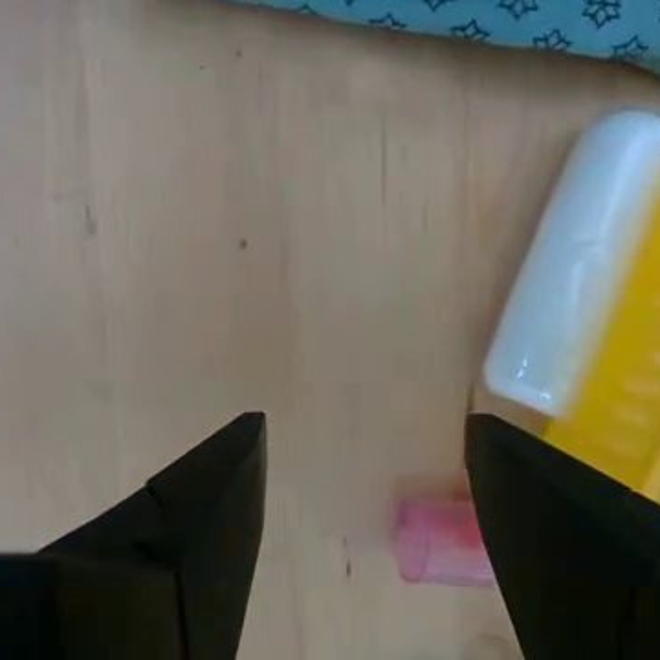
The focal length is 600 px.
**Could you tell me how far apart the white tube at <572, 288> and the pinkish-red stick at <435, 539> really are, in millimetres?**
Around 88 millimetres, point to point.

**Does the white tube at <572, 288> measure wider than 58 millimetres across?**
no

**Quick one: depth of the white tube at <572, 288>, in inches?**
Looks like 6.9 inches.

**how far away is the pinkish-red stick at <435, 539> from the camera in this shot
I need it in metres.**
0.188 metres from the camera.

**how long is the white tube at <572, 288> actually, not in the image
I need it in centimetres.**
That's around 9.1 centimetres.

